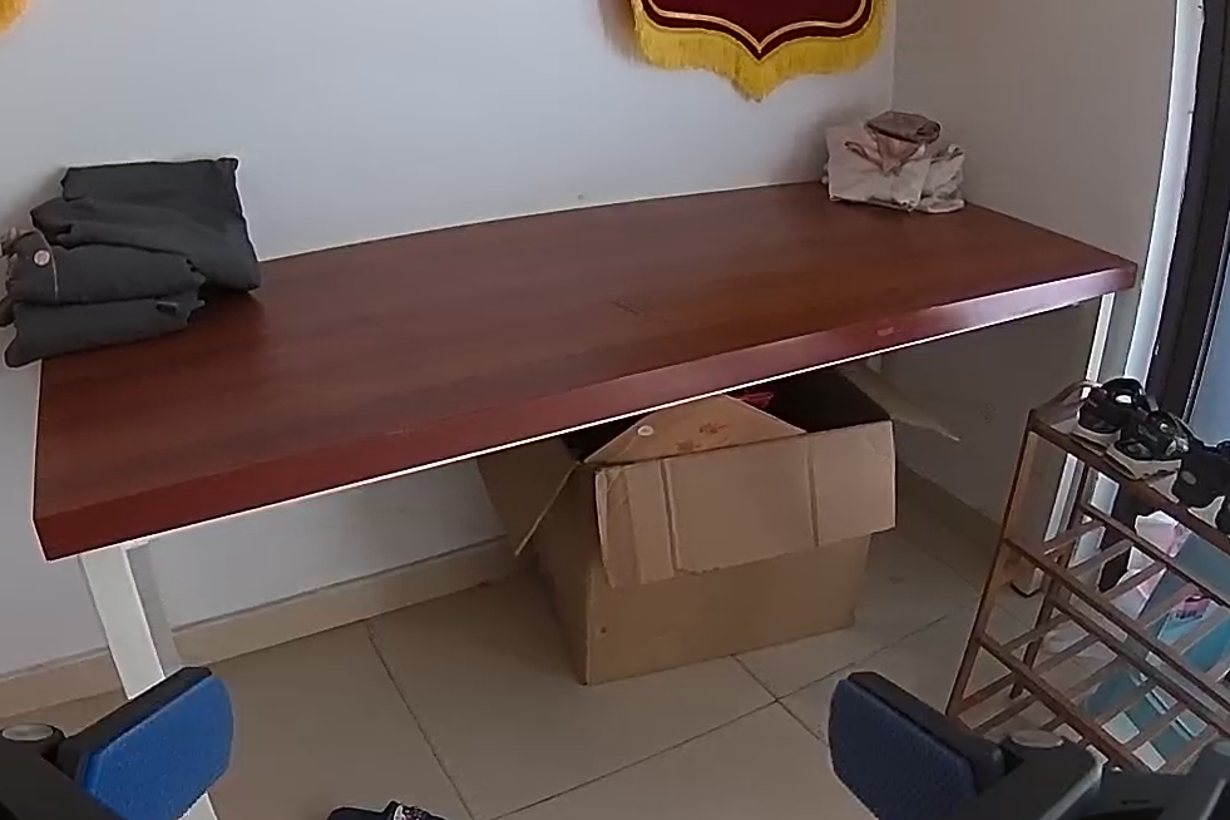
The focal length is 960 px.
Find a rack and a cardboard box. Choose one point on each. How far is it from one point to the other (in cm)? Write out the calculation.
Rack: at (1119, 678), depth ≈ 146.0 cm
Cardboard box: at (707, 525), depth ≈ 161.6 cm
Offset in the image plane ≈ 82.1 cm
Depth offset = 161.6 - 146.0 = 15.6 cm
Distance = sqrt(offset in the image plane^2 + depth offset^2) = sqrt(82.1^2 + 15.6^2) = 83.6 cm
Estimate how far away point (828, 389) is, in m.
1.854
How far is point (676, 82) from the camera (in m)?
1.794
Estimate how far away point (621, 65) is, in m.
1.725
